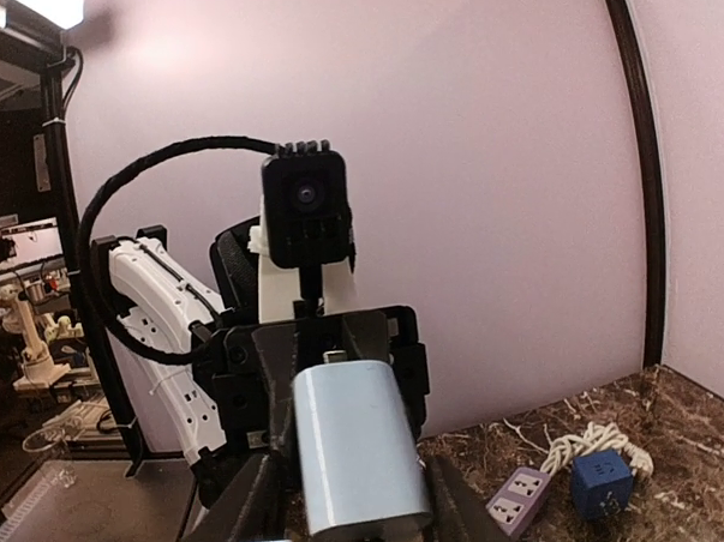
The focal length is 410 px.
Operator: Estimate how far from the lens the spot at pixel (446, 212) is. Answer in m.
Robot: 0.614 m
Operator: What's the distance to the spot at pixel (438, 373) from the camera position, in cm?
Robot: 65.8 cm
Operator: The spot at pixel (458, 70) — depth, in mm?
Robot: 576 mm
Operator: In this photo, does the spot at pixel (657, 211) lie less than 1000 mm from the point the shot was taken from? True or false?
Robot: True
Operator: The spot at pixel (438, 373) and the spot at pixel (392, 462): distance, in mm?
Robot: 604 mm
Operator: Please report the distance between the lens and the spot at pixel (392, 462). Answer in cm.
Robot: 8.0 cm
